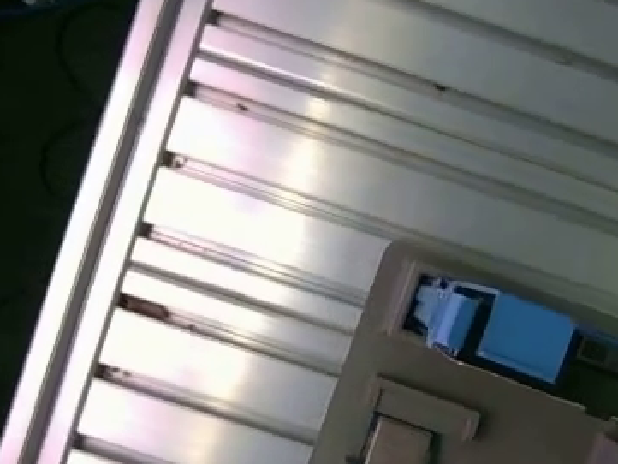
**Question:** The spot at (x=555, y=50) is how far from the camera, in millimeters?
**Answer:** approximately 367 millimetres

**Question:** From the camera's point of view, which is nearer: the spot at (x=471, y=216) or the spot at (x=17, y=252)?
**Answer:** the spot at (x=471, y=216)

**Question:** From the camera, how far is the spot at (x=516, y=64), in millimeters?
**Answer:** approximately 366 millimetres

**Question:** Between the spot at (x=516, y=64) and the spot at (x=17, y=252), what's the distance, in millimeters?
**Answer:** approximately 1070 millimetres

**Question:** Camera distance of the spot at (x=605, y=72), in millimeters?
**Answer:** approximately 367 millimetres

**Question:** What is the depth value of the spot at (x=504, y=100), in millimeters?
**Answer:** approximately 366 millimetres

